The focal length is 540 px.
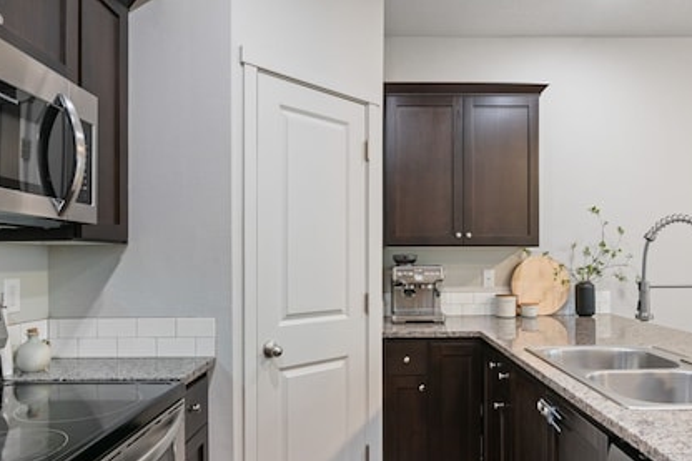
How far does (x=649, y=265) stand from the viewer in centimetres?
349

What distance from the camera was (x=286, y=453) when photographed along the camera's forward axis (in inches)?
87.6

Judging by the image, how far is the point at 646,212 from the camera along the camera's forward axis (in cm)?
353

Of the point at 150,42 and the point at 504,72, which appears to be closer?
the point at 150,42

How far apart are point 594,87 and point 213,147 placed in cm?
271

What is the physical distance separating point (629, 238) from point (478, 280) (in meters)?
1.06

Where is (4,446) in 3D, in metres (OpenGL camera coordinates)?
(-0.70, -0.45, -1.13)

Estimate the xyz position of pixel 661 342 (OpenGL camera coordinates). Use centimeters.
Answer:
(141, -50, -229)

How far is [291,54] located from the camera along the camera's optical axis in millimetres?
2350

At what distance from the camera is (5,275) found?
76.5 inches

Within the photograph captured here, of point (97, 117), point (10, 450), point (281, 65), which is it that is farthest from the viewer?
point (281, 65)

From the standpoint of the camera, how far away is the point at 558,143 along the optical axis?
3597 mm

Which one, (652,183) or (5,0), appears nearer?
(5,0)

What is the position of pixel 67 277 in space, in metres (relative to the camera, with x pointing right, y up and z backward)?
(-1.07, -0.19, -2.16)

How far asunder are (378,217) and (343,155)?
342 mm

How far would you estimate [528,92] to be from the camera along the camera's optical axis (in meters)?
3.27

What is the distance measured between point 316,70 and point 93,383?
1.53 meters

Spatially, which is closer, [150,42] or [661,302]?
[150,42]

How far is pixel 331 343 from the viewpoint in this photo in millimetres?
2401

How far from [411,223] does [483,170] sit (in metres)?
0.54

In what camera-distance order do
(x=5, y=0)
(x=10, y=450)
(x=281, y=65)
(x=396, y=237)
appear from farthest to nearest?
1. (x=396, y=237)
2. (x=281, y=65)
3. (x=5, y=0)
4. (x=10, y=450)

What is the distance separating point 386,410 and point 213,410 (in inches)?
42.8

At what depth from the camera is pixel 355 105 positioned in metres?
2.61
